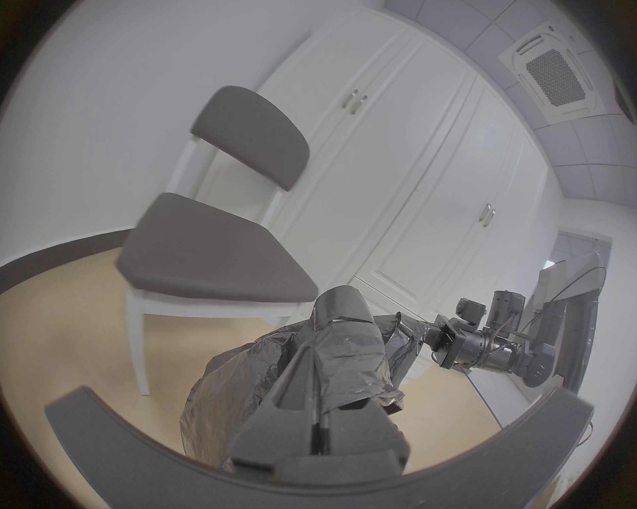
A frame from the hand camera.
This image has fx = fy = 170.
**Question:** What depth would a depth sensor at the camera report for point (430, 329) in cm?
**Answer:** 21 cm

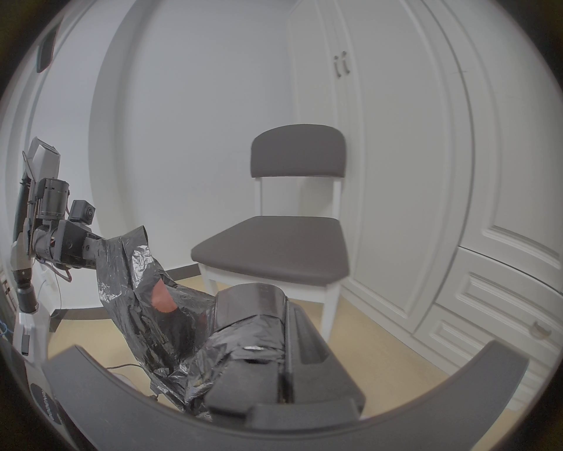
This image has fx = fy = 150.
**Question:** What depth would a depth sensor at the camera report for point (286, 278) in cm?
**Answer:** 28 cm

